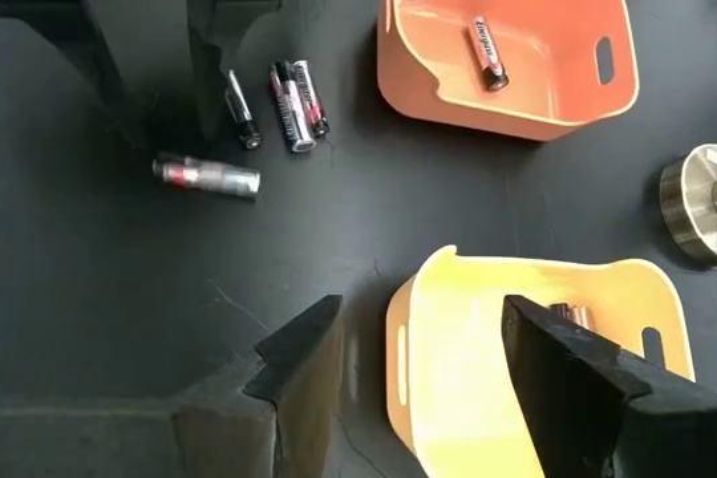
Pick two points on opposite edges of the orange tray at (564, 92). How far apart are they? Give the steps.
Physical span: about 15.7 cm
Edge pixels: (377, 70), (636, 70)
Span in pixels = 636 - 377 = 259 px
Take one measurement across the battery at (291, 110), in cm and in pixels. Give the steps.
Physical span: about 5.3 cm
Edge pixels: (276, 62), (304, 151)
Span in pixels = sqrt((304 - 276)^2 + (151 - 62)^2) = 93 px
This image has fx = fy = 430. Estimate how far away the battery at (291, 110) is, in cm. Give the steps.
Depth = focal length * physical span / span in pixels = 430 * 5.3 / 93 = 24.5 cm
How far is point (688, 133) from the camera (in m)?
0.348
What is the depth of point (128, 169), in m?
0.206
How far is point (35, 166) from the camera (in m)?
0.191
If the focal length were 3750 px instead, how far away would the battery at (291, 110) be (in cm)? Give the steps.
Depth = focal length * physical span / span in pixels = 3750 * 5.3 / 93 = 213.7 cm
